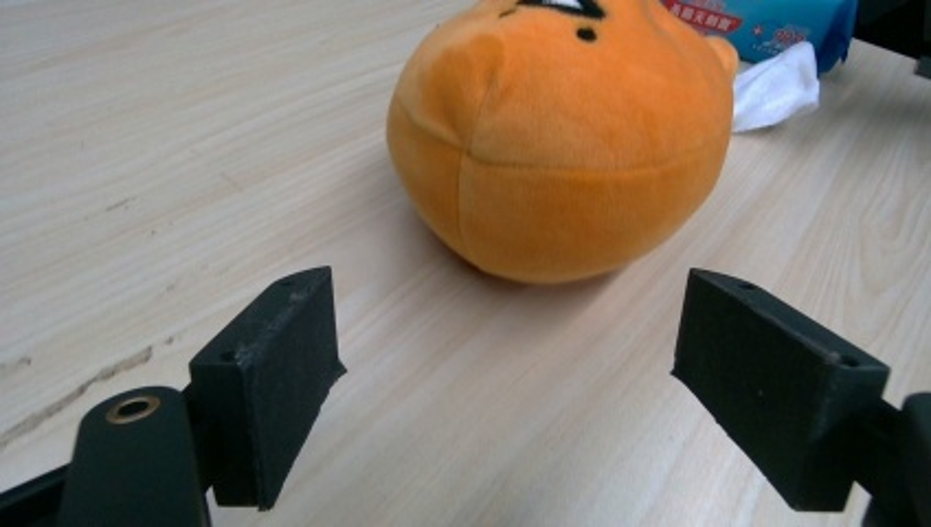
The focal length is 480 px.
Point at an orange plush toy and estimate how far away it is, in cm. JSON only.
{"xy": [561, 113], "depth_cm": 12.9}
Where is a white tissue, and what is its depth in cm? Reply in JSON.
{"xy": [778, 86], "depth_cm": 29.5}
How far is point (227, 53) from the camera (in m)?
0.31
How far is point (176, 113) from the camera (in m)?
0.26
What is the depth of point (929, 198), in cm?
28.0
